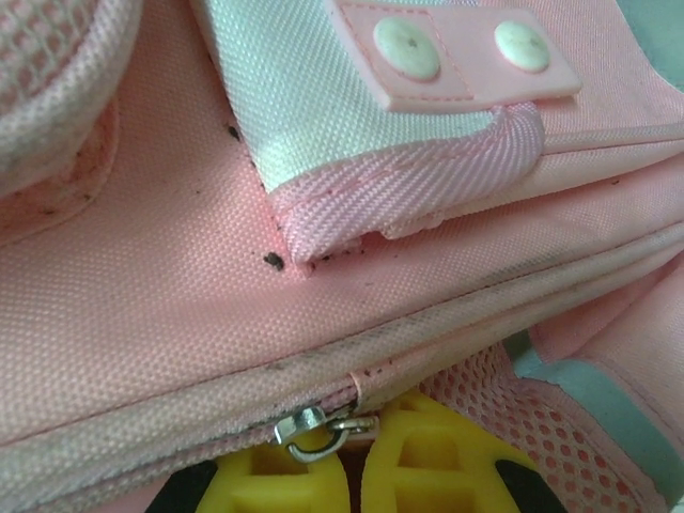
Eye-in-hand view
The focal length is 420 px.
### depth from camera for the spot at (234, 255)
Maybe 6.5 cm.

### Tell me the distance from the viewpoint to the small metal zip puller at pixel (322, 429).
I'd say 7.1 cm.

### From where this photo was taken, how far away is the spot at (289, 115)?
Roughly 6.7 cm from the viewpoint.

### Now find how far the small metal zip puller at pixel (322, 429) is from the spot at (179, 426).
~2.5 cm

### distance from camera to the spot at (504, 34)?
It's 9.2 cm away.

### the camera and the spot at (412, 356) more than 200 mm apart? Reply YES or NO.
NO

